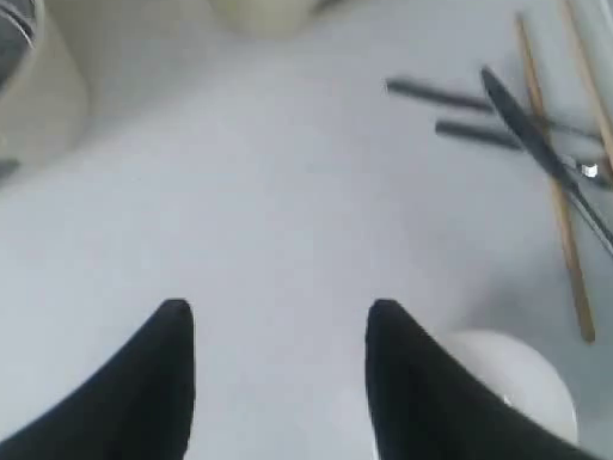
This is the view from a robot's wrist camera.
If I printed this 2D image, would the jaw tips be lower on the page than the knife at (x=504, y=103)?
Yes.
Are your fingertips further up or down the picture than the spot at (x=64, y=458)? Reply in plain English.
The fingertips are further up in the picture.
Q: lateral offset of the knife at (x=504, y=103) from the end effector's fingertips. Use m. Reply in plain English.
The horizontal offset in the image from the tool tip to the knife at (x=504, y=103) is 0.155 metres to the right.
